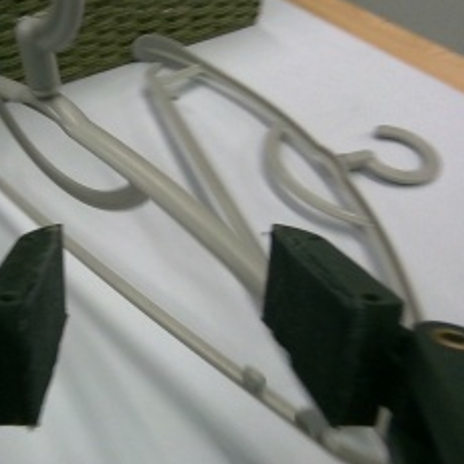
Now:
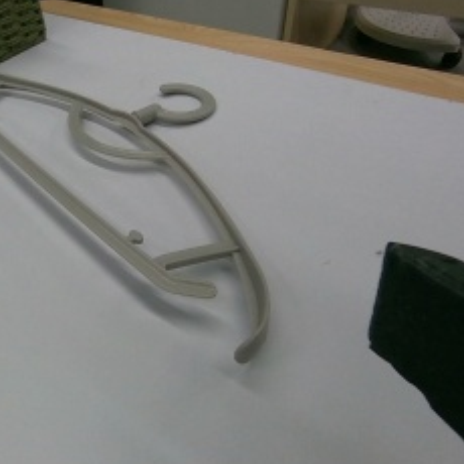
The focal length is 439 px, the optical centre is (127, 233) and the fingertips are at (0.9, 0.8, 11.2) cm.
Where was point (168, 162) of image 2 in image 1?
[368, 231]
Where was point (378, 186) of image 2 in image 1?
out of view
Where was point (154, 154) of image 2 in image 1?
[354, 217]
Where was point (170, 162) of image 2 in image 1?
[370, 232]
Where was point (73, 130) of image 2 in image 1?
[268, 152]
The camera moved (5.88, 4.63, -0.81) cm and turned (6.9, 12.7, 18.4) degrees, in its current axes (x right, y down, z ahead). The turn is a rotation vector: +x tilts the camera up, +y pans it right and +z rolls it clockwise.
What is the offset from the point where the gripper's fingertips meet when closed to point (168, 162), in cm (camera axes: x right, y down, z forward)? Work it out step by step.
In image 1: (368, 231)
Lens distortion: small
With the camera's turn undone = (368, 231) rotated by (-6.9, -12.7, -18.4) degrees = (251, 226)
Shift in x = 251 - 168 = 83 px
Pixels from centre = 251 - 127 = 124 px
Depth = (focal length × move right - pixels from centre × move ahead) / shift = (439 × 5.88 - 124 × (-0.81)) / 83 = (2581.32 - (-100.44)) / 83 = 2681.76 / 83 = 32.3 cm
Right of the camera = (x - centre x) × depth / focal length = (168 - 127) × 32.3 / 439 = 3.0 cm
Down from the camera = (y - centre y) × depth / focal length = (162 - 233) × 32.3 / 439 = -5.2 cm
Offset = (right, down, depth) - fingertips = (3.0, -5.2, 32.3) - (0.9, 0.8, 11.2) = (2.1, -6.0, 21.1) cm
If I closed now, would that point be between the fingertips? no
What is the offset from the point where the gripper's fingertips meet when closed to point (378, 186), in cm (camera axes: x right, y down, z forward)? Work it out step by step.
In image 1: out of view, so can't triangulate
Depth by eye ≈ 29.1 cm
Right of the camera ≈ 16.8 cm
Down from the camera ≈ -3.1 cm
Offset = (right, down, depth) - fingertips = (16.8, -3.1, 29.1) - (0.9, 0.8, 11.2) = (15.9, -3.9, 17.9) cm
If I closed now, would that point be between the fingertips? no
